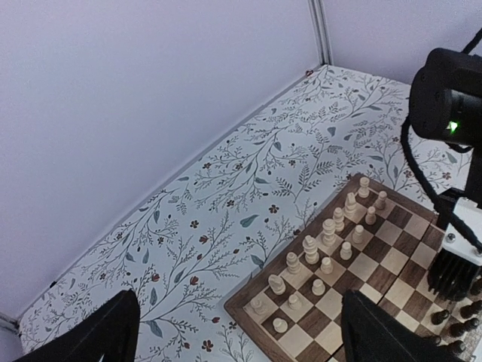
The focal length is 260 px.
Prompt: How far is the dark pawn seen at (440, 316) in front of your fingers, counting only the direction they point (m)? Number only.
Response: 0.045

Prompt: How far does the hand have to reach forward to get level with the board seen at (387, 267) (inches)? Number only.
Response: 5.3

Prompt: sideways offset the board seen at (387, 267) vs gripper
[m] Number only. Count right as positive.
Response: 0.183

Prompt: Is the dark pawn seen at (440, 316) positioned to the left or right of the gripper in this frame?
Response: right

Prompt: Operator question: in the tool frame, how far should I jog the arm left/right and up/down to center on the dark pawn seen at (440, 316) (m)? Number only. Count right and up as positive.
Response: 0.217, -0.129

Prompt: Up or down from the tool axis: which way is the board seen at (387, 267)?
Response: down

